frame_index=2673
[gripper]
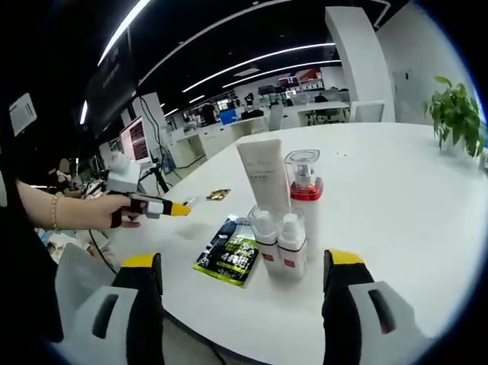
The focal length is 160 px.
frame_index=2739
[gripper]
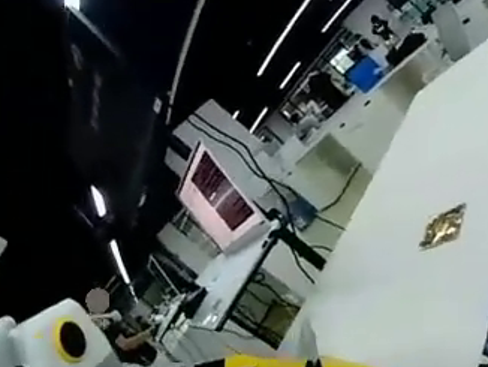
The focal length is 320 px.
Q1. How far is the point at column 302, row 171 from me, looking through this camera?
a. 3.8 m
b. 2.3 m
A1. a

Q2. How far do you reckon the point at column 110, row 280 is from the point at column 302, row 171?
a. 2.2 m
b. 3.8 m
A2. b

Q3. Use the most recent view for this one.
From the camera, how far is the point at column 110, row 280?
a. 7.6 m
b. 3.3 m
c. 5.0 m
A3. c

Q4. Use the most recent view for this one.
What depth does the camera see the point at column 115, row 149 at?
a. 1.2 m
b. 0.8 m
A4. b

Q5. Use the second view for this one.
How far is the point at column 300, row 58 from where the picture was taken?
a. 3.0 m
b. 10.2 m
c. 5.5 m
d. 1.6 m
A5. c

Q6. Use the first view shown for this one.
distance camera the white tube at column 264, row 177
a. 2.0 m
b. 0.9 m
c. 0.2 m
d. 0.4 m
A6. c

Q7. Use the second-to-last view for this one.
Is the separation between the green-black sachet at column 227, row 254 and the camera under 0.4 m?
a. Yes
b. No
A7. a

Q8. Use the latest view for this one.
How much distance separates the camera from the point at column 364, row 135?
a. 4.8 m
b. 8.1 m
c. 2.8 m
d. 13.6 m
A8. c

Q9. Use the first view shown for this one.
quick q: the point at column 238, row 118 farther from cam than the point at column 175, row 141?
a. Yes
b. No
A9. b

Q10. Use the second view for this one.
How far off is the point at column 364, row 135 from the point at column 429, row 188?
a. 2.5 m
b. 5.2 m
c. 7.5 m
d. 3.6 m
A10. a

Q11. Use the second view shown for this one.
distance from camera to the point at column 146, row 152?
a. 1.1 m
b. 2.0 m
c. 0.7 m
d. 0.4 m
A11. c

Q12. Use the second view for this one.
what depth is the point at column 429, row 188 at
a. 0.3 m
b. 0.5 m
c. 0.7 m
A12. b

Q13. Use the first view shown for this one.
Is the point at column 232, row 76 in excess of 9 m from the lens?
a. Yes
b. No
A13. b

